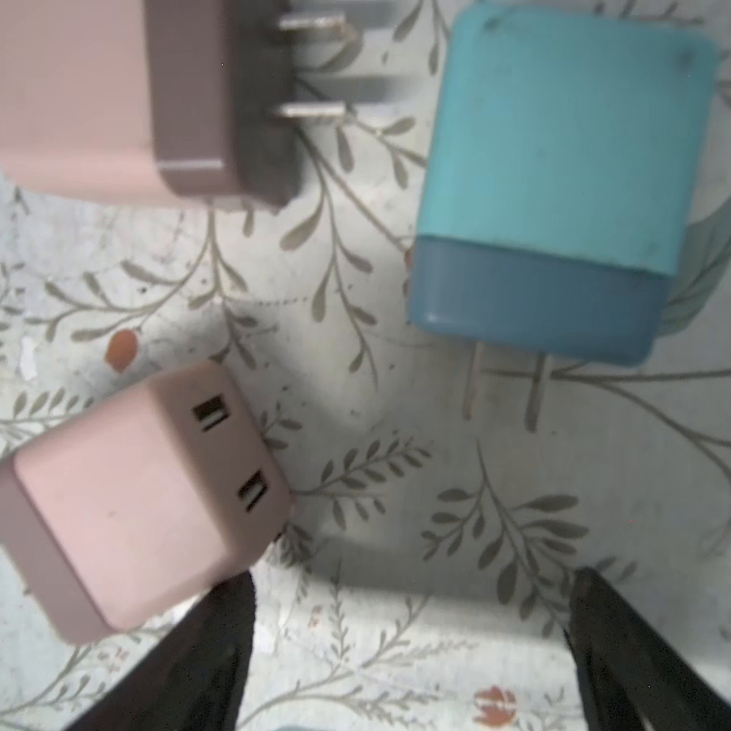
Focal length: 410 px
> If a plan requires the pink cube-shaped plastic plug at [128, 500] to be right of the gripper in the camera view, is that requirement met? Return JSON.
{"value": "no"}
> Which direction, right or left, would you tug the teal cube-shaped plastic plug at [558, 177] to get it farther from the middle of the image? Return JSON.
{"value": "right"}
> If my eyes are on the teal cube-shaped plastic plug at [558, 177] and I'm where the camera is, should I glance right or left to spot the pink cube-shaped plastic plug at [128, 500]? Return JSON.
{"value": "left"}
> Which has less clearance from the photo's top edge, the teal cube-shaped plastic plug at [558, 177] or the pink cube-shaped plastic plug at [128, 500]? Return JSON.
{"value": "the teal cube-shaped plastic plug"}
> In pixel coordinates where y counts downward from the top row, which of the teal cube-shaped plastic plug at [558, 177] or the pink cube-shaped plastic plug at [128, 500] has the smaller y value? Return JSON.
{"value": "the teal cube-shaped plastic plug"}
